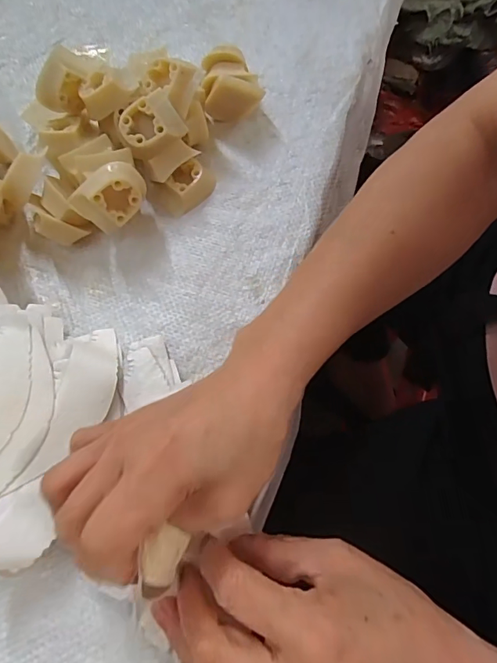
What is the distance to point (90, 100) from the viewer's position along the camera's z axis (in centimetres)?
30.5

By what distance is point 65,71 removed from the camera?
0.30 m

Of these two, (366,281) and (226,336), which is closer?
(366,281)

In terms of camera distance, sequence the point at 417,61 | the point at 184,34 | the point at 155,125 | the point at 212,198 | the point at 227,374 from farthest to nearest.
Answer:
the point at 417,61 > the point at 184,34 > the point at 212,198 > the point at 155,125 > the point at 227,374

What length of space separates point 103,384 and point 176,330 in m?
0.06

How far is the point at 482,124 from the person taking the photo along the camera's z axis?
230mm

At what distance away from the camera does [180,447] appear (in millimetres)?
198

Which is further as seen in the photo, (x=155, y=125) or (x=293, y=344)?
(x=155, y=125)

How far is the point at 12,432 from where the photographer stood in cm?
25.5

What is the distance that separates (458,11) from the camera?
922 millimetres

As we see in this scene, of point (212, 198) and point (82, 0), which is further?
point (82, 0)

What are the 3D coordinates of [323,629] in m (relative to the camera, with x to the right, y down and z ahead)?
(0.029, 0.110, 0.189)

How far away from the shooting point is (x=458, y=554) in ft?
1.29

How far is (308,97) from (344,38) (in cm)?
8.5

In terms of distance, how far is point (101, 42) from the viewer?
41.0 centimetres

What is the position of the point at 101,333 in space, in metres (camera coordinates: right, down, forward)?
(-0.097, -0.001, 0.304)

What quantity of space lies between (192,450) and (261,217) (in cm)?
18.9

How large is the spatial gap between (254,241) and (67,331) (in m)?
0.14

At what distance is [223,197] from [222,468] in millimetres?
209

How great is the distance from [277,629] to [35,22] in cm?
55.3

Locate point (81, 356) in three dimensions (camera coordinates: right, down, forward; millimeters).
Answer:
(-102, 12, 282)

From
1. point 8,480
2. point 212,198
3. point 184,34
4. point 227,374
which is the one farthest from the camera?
point 184,34

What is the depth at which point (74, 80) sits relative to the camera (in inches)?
12.07
